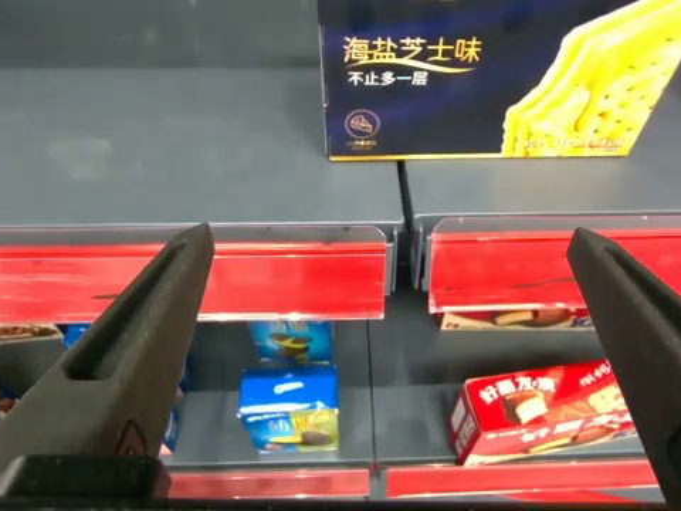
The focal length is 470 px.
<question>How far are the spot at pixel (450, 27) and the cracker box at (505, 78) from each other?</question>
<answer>3.7cm</answer>
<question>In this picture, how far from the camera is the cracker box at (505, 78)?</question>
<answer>21.0cm</answer>
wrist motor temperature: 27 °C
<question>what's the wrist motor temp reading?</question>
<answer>27 °C</answer>
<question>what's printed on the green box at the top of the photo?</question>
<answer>the box at the top isn't green, it's dark navy blue, with chinese text and a picture of yellow crackers on it.</answer>
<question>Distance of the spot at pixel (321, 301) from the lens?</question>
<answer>23.3cm</answer>
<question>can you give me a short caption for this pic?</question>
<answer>gripper facing store shelves of packaged snacks</answer>
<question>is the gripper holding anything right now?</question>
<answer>no, there's nothing between its fingers that it's gripping.</answer>
